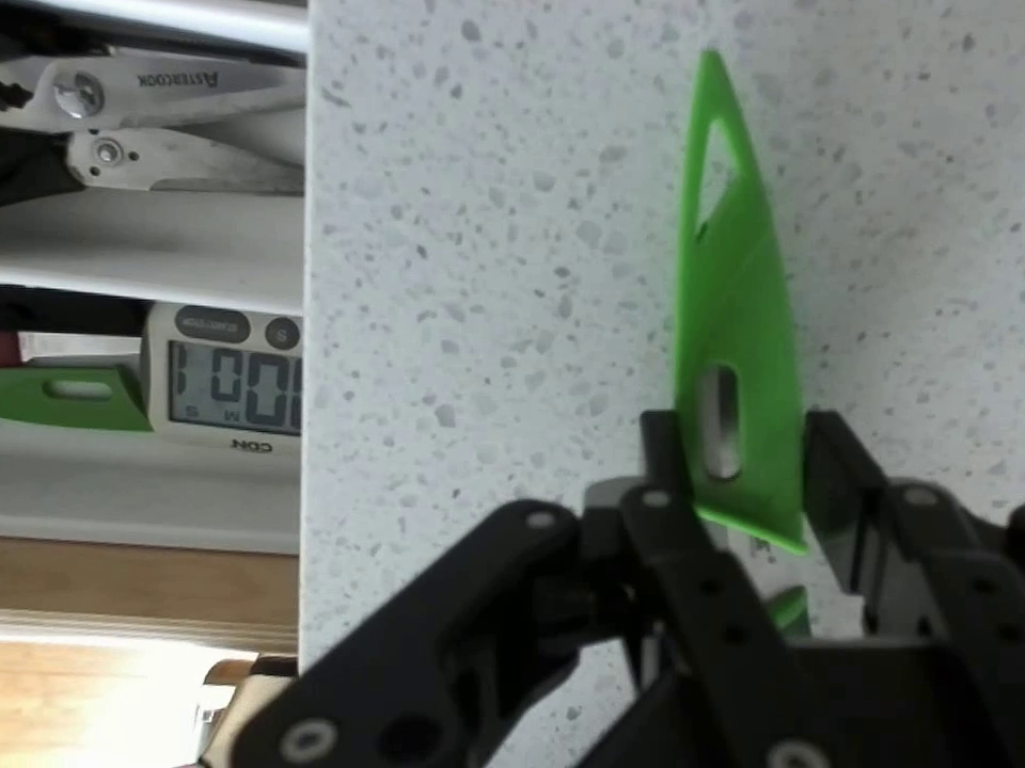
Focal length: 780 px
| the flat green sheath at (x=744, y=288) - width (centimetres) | 2.3 |
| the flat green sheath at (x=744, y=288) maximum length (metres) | 0.091 |
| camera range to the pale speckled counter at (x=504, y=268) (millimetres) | 165 |
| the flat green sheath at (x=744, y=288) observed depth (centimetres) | 14.9 |
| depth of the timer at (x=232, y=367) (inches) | 12.2 |
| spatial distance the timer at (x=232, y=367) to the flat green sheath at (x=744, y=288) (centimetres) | 23.5 |
